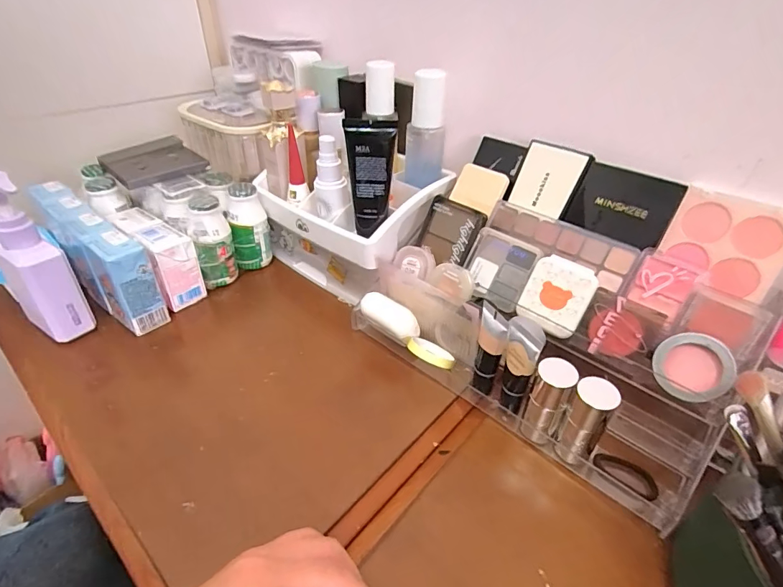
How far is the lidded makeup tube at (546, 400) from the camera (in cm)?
30.8
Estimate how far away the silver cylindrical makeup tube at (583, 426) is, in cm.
29.5
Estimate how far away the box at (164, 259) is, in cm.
44.6
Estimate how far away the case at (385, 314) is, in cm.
39.0
